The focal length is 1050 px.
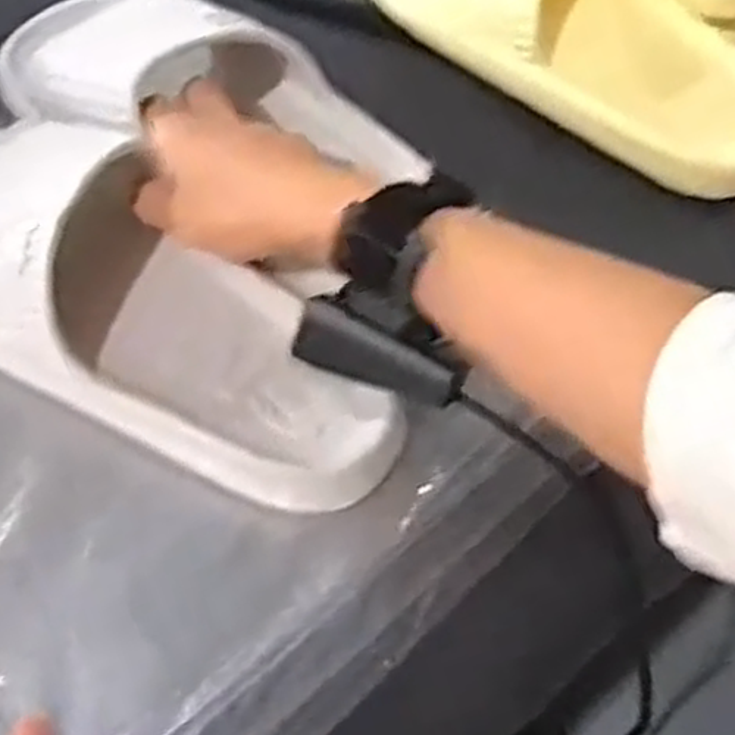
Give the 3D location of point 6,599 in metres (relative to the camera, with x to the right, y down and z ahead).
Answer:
(-0.143, 0.092, 0.409)

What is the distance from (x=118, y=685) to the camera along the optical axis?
39.4 centimetres

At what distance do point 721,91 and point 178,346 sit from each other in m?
0.301

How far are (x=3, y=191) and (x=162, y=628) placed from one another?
19.8cm

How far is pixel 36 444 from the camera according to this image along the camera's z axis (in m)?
0.443

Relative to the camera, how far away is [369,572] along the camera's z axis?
42.1 cm

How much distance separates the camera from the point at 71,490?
17.05 inches

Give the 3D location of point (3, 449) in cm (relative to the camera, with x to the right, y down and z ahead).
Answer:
(-15.6, 3.5, 44.1)

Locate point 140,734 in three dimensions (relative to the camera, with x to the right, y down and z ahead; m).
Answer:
(-0.084, 0.135, 0.384)

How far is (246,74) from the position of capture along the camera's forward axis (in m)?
0.541

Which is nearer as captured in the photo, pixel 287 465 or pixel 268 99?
pixel 287 465

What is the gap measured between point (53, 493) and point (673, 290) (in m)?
0.257

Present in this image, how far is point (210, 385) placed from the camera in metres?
0.442

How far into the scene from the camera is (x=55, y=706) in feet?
1.266

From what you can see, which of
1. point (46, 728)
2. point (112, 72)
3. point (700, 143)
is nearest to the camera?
point (46, 728)

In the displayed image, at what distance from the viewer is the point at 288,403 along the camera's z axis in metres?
0.445

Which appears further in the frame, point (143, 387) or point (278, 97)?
point (278, 97)

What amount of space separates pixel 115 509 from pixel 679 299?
0.772 ft

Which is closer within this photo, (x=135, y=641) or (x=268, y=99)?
(x=135, y=641)

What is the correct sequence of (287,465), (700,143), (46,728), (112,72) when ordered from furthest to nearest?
(700,143), (112,72), (287,465), (46,728)

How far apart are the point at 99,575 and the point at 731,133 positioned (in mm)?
363

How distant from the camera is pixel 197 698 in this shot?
0.394 metres

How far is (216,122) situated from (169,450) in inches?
5.65
